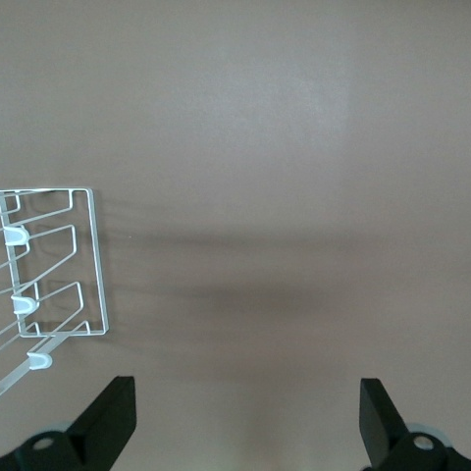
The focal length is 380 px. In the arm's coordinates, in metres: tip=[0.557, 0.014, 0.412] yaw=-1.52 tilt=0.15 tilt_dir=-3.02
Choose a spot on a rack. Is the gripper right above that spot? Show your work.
Rack: at (8, 237)
Spot straight below the gripper: (263, 216)
Offset right in the image ~ -0.279 m
Offset up in the image ~ 0.009 m (measured in the arm's xy plane; from this camera angle, the point appears below the landing spot)
Image right, in the arm's axes = (cos(yaw), sin(yaw)) = (cos(-1.52), sin(-1.52)) = (0.051, -0.999)
Image up, in the arm's axes = (-sin(yaw), cos(yaw)) = (0.999, 0.051)
Move = offset right * image right + offset up * image up = -0.279 * (0.051, -0.999) + 0.009 * (0.999, 0.051) = (-0.005, 0.279) m
Target = tip + move = (0.557, 0.014) + (-0.005, 0.279) = (0.552, 0.293) m
Distance to move = sqrt((-0.005)**2 + 0.279**2) = 0.279 m
Lined up (within 0.02 m)? 0.279 >= 0.02, so no
